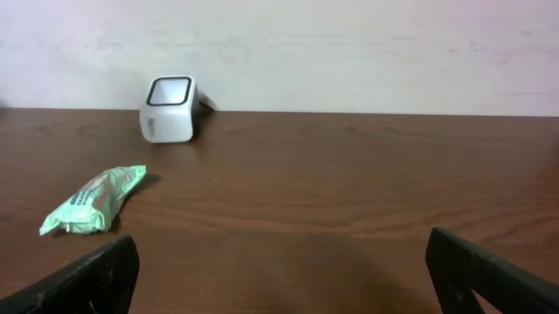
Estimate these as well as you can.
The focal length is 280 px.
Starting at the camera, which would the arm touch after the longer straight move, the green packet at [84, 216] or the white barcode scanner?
the white barcode scanner

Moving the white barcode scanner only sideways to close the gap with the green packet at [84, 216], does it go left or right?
left

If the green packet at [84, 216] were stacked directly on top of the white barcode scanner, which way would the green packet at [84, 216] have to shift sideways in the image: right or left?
right

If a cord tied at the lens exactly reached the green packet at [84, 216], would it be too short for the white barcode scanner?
yes

